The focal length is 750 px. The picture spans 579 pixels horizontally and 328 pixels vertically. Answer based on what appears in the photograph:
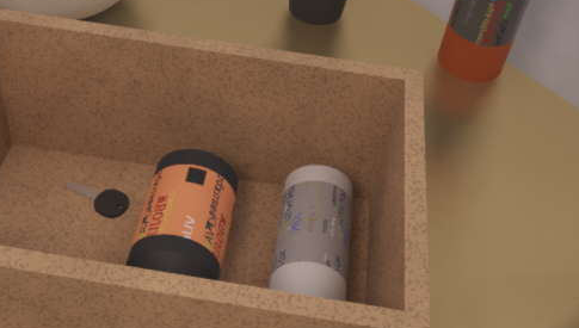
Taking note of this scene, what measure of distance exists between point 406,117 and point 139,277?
19.5 centimetres

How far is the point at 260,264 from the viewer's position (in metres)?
0.518

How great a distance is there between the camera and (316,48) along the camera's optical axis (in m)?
0.700

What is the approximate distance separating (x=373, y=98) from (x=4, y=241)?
26.8 cm

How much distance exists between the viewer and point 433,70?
69.6 cm

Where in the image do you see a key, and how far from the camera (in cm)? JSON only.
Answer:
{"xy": [103, 199], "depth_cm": 53.8}

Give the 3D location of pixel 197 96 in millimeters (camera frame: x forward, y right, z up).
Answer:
(516, -63, 47)

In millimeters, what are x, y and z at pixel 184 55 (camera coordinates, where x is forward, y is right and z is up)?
(492, -69, 71)

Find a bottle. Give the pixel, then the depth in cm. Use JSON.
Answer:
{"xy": [186, 216], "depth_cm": 46.4}

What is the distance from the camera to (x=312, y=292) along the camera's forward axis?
0.451 m

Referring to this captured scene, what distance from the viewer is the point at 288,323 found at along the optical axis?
0.362 metres

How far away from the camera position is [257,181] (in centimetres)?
57.1

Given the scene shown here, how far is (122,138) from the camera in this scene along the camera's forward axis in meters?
0.553

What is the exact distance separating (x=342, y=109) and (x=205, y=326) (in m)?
0.197

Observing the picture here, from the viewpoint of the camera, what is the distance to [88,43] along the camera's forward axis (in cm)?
49.3
